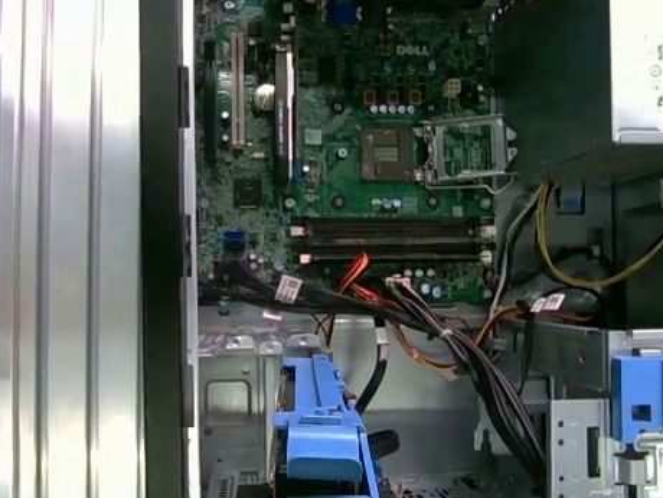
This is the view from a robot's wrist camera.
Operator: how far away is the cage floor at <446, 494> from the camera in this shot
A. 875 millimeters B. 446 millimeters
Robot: B
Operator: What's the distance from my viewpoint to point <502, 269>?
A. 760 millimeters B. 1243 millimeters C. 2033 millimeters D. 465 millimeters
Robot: D
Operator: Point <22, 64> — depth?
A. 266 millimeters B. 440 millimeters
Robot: B
